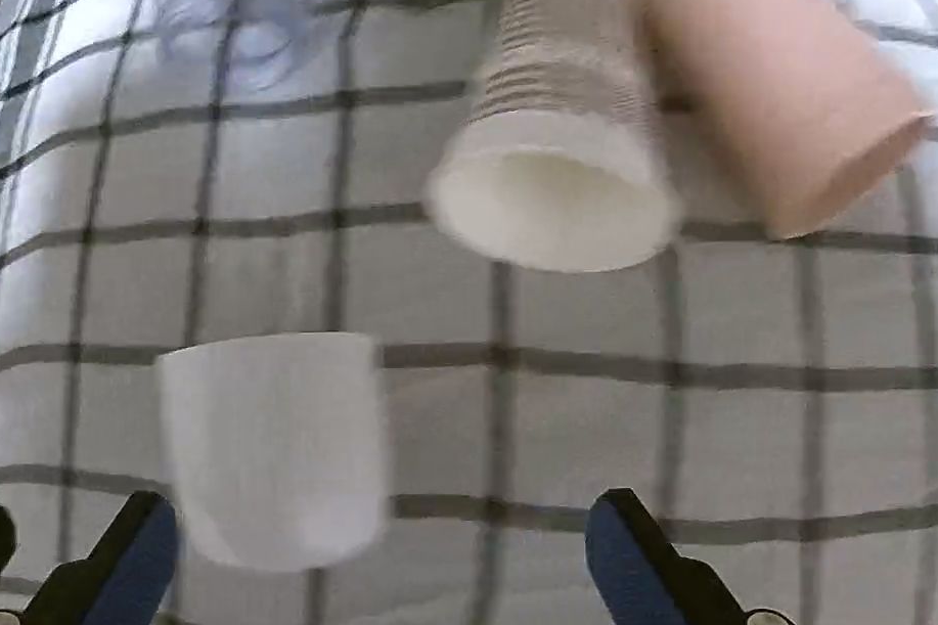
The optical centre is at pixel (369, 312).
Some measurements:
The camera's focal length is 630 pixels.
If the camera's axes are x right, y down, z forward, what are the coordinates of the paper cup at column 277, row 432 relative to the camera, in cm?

(-2.7, 2.7, 16.5)

